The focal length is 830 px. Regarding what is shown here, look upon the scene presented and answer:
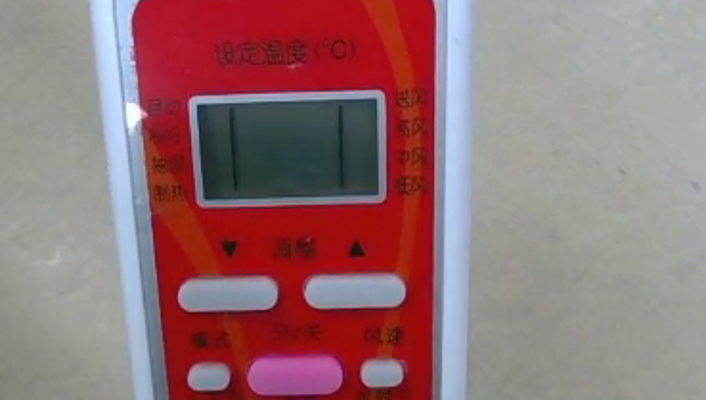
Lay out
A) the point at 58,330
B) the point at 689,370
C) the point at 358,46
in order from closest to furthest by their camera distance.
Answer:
the point at 358,46 < the point at 689,370 < the point at 58,330

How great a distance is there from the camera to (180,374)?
0.407ft

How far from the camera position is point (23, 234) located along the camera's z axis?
0.277 m

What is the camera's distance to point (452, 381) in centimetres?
12.6

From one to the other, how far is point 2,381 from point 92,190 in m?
0.073

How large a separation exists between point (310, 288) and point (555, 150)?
157mm

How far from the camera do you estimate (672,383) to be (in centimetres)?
25.3

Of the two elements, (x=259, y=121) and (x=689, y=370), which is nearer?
(x=259, y=121)

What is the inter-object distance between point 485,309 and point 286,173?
0.154 meters

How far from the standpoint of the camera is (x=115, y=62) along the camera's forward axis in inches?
4.57

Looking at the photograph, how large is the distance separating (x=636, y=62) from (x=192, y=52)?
0.180 m

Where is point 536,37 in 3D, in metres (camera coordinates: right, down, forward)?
(0.056, -0.049, 0.263)

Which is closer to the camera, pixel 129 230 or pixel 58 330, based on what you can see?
pixel 129 230

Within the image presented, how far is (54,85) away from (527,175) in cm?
15.7

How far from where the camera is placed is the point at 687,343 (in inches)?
9.95

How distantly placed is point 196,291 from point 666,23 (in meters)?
0.192

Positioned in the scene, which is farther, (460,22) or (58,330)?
(58,330)

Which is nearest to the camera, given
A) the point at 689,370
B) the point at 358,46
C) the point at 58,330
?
the point at 358,46

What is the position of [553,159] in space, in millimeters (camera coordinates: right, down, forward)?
(61, -12, 260)

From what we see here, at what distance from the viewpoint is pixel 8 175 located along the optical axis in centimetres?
27.9

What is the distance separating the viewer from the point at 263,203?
12.0cm

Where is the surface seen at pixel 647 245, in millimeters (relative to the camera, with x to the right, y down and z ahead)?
(89, 14, 256)

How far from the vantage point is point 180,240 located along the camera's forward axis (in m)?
0.120
